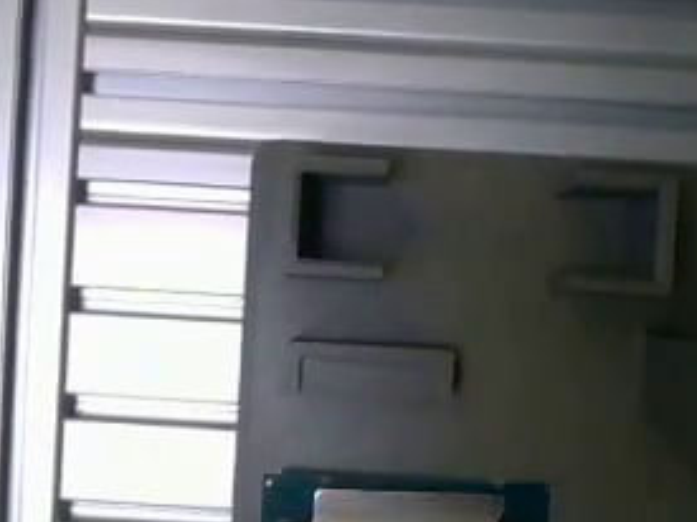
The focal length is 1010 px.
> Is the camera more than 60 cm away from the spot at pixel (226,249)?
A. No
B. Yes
A
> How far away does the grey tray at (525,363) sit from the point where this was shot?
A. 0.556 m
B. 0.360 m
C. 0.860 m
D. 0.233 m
B
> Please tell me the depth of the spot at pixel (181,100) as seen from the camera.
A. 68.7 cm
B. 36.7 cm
B
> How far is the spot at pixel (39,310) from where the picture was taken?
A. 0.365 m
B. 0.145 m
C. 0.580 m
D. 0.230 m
A
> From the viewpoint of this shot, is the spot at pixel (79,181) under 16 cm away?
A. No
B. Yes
A
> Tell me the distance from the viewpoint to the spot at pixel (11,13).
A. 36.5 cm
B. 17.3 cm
A
